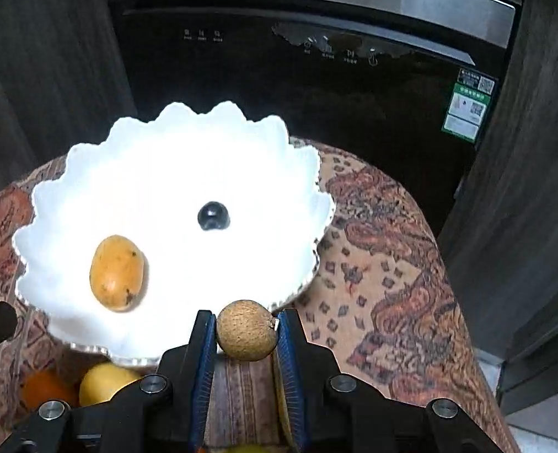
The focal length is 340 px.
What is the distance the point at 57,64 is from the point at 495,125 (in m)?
0.67

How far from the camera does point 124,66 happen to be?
54.2cm

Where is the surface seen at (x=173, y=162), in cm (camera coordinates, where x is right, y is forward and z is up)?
(-11.6, 36.2, 7.2)

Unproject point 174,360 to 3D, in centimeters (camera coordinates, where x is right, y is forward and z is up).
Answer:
(-2.8, 8.6, -3.7)

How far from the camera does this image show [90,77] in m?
0.53

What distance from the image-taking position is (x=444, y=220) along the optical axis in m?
0.46

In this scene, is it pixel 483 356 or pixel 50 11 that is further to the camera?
pixel 483 356

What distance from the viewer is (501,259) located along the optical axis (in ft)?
1.48

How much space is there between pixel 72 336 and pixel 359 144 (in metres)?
0.41

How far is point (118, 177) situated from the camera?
0.34 metres

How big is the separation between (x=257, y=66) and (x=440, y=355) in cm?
41.0

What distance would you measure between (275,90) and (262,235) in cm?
24.1

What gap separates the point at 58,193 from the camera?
0.977 feet

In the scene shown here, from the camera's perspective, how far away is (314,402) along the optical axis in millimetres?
72

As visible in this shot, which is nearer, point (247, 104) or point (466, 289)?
point (247, 104)

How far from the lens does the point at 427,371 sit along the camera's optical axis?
0.24 meters

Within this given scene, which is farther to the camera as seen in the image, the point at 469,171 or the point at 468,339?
the point at 469,171
